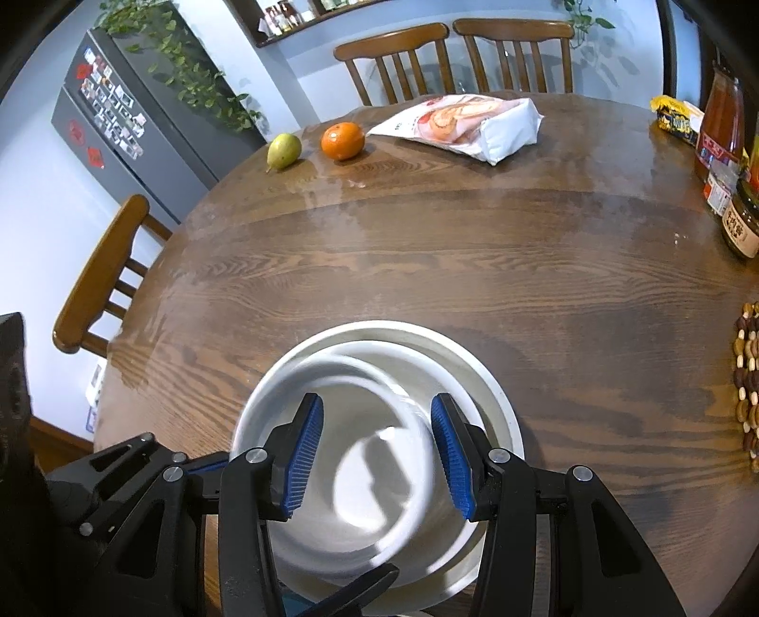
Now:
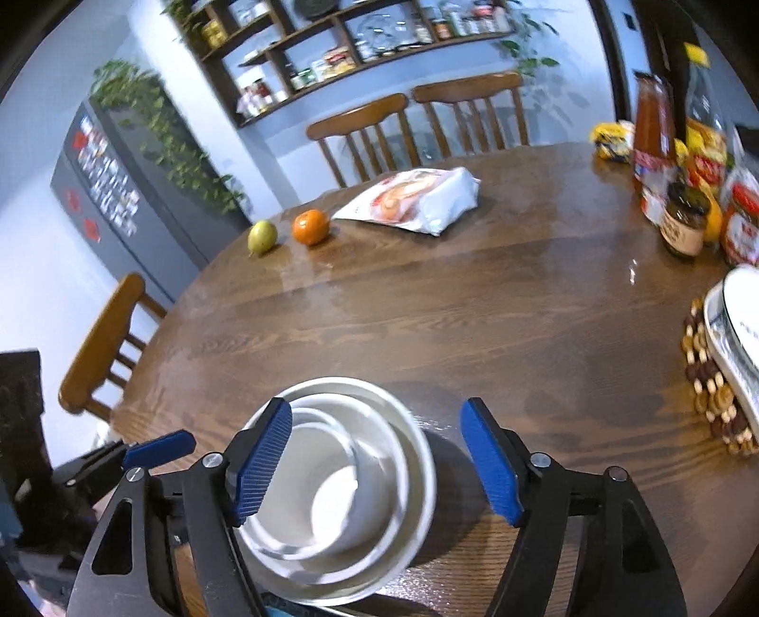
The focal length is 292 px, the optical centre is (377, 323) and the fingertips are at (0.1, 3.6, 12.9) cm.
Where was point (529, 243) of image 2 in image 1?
[594, 193]
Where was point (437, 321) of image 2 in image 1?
[496, 260]
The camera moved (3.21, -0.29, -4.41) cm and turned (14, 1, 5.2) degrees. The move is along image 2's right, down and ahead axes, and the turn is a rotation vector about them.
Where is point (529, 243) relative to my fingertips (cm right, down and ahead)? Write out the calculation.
Match in image 1: (594, 193)
Lens distortion: too large to triangulate
Depth ≈ 28.0 cm
Right of the camera ≈ 16.7 cm
Down from the camera ≈ -8.8 cm
From the fingertips = (right, down, depth) - fingertips = (16.7, -8.8, 28.0) - (0.1, 3.6, 12.9) = (16.6, -12.4, 15.1) cm
Between the fingers? no
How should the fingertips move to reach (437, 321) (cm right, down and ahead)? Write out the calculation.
Match in image 1: (496, 260)
Lens distortion: too large to triangulate
Depth ≈ 26.0 cm
Right of the camera ≈ 5.5 cm
Down from the camera ≈ -0.2 cm
From the fingertips = (right, down, depth) - fingertips = (5.5, -0.2, 26.0) - (0.1, 3.6, 12.9) = (5.4, -3.8, 13.1) cm
Between the fingers? no
